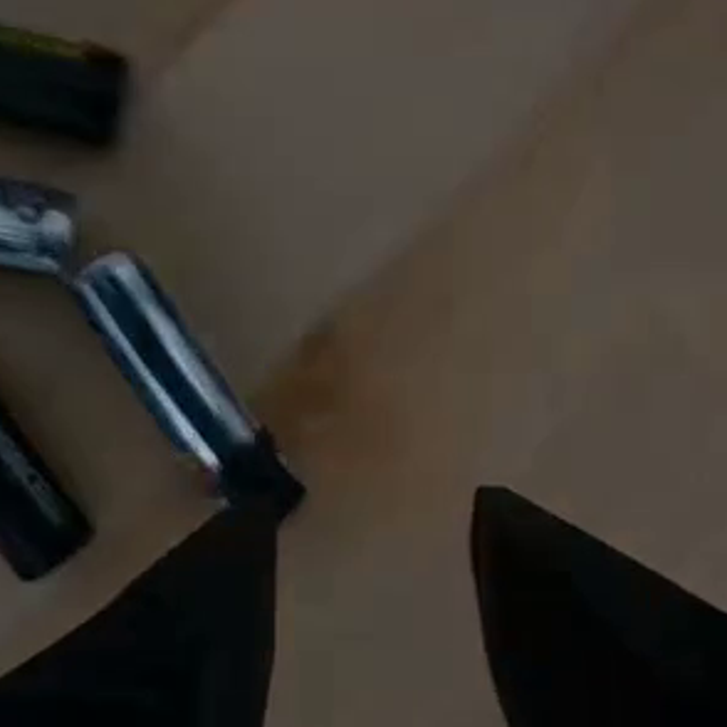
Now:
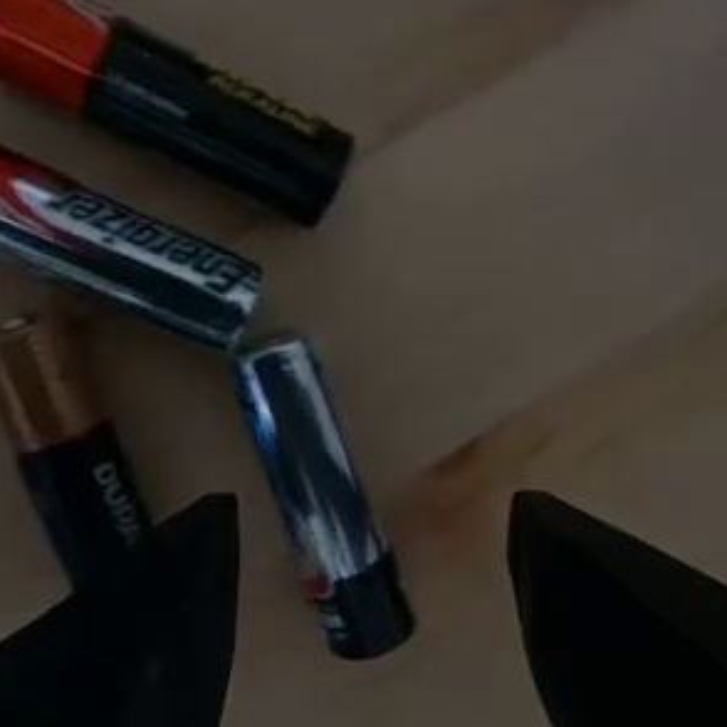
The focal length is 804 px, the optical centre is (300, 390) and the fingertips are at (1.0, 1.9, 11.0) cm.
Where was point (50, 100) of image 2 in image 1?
out of view
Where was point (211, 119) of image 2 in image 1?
out of view
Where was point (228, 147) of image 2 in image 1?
[9, 88]
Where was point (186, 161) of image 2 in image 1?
out of view
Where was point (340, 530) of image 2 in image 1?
[209, 419]
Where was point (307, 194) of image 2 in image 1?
[91, 115]
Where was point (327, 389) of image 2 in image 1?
[160, 289]
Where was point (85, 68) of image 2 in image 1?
out of view
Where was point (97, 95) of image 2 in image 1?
out of view
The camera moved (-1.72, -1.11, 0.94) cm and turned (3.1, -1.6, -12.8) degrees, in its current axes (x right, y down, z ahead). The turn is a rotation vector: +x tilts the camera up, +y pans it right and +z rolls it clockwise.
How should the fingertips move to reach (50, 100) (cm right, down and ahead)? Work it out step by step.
Match in image 1: out of view, so can't triangulate
Depth by eye ≈ 9.5 cm
Right of the camera = (x - centre x) · depth / focal length = (50 - 300) · 9.5 / 804 = -3.0 cm
Down from the camera = (y - centre y) · depth / focal length = (100 - 390) · 9.5 / 804 = -3.4 cm
From the fingertips = (right, down, depth) - fingertips = (-3.0, -3.4, 9.5) - (1.0, 1.9, 11.0) = (-4.0, -5.3, -1.5) cm
Would the fingertips close on that exact spot? no
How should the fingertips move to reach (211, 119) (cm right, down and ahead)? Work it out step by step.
Match in image 1: out of view, so can't triangulate
Depth by eye ≈ 9.6 cm
Right of the camera = (x - centre x) · depth / focal length = (211 - 300) · 9.6 / 804 = -1.1 cm
Down from the camera = (y - centre y) · depth / focal length = (119 - 390) · 9.6 / 804 = -3.2 cm
From the fingertips = (right, down, depth) - fingertips = (-1.1, -3.2, 9.6) - (1.0, 1.9, 11.0) = (-2.1, -5.1, -1.4) cm
Would the fingertips close on that exact spot? no
